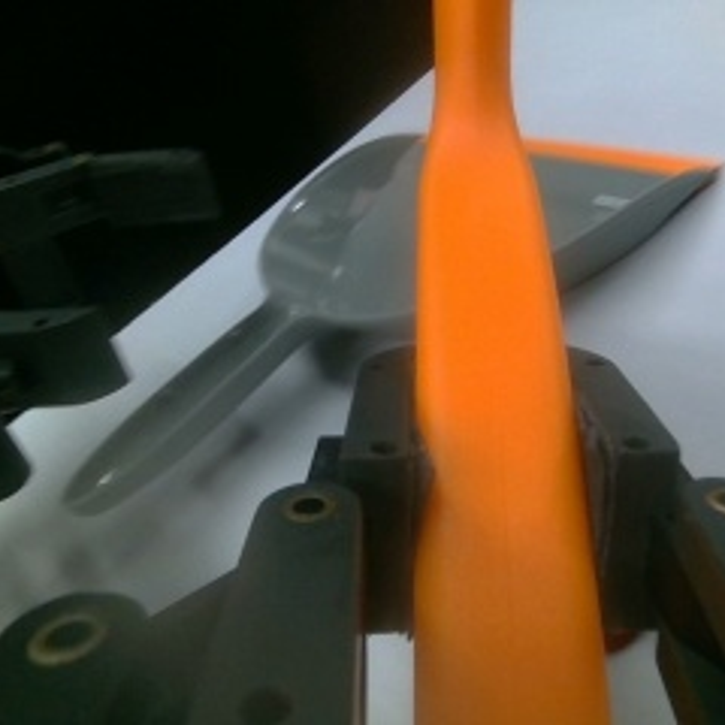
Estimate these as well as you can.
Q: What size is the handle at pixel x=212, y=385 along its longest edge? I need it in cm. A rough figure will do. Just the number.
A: 10
